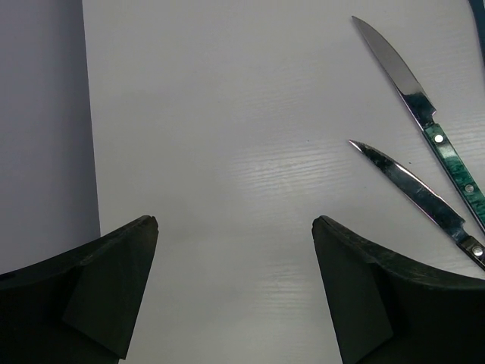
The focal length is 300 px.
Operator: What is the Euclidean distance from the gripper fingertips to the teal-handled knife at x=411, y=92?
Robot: About 20.5 cm from the teal-handled knife at x=411, y=92.
